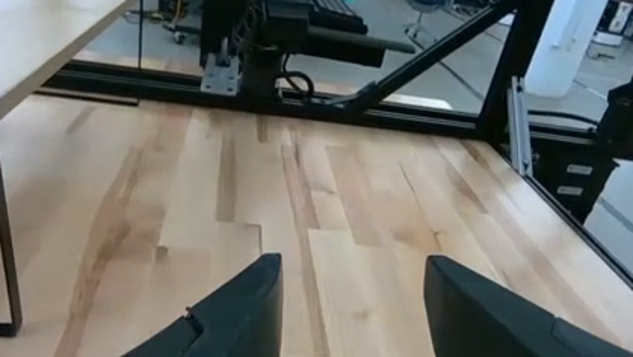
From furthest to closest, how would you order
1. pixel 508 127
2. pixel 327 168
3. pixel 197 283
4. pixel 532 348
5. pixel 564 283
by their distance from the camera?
pixel 508 127 > pixel 327 168 > pixel 564 283 > pixel 197 283 > pixel 532 348

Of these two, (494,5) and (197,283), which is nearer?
(197,283)

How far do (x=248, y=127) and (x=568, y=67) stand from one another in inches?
150.67

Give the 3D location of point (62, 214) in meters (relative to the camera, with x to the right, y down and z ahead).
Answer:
(-0.222, 0.031, 0.424)

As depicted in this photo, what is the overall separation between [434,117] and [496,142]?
4.12 inches

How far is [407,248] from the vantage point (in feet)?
1.569

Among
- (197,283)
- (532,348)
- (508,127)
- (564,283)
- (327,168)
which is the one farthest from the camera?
(508,127)

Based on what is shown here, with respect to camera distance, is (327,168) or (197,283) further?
(327,168)

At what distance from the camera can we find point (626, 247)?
2.304m

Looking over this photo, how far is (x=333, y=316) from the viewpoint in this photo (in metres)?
0.377

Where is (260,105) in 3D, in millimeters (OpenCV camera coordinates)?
(-81, -105, 709)

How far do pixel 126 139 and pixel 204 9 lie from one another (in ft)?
1.585

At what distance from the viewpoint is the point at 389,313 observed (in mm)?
392

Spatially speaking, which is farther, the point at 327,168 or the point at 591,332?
the point at 327,168

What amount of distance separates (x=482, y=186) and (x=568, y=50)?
3649 millimetres

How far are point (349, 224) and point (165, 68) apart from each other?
452 mm

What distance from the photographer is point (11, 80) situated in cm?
29.0

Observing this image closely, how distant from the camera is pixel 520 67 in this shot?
0.728 meters

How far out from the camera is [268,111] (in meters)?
0.712

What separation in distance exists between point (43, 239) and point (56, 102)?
0.954ft

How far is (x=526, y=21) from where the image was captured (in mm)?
698

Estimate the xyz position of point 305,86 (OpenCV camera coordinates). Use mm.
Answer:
(-17, -147, 793)

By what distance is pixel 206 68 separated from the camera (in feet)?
2.470
